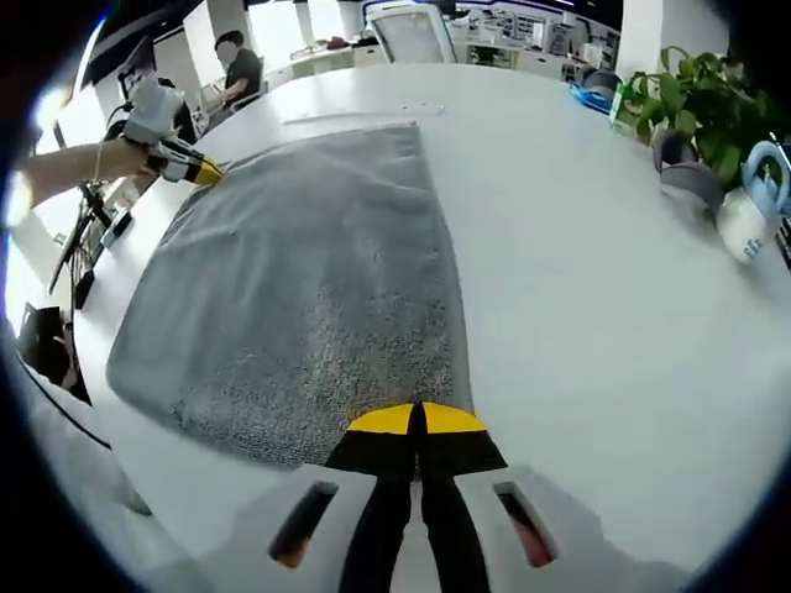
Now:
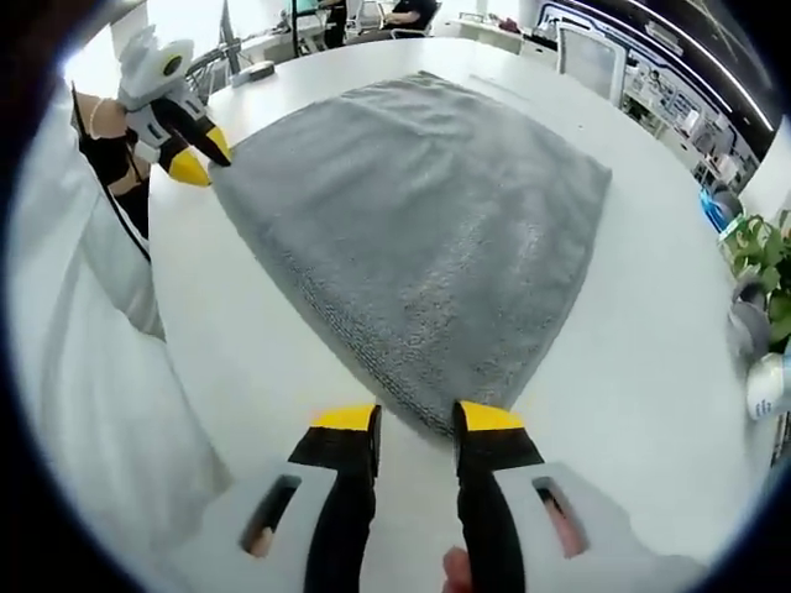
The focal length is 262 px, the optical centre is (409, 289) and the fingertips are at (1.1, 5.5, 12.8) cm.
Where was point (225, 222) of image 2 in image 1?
[156, 428]
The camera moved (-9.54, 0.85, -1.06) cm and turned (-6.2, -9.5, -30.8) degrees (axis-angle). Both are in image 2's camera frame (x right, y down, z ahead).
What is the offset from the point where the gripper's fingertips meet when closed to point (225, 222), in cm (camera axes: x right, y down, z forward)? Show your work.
Match in image 1: (156, 428)
Lens distortion: too large to triangulate
Depth by eye ≈ 17.0 cm
Right of the camera ≈ -15.0 cm
Down from the camera ≈ -5.4 cm
Offset = (right, down, depth) - fingertips = (-15.0, -5.4, 17.0) - (1.1, 5.5, 12.8) = (-16.1, -10.9, 4.2) cm
Would closing now pinch that exact spot? no
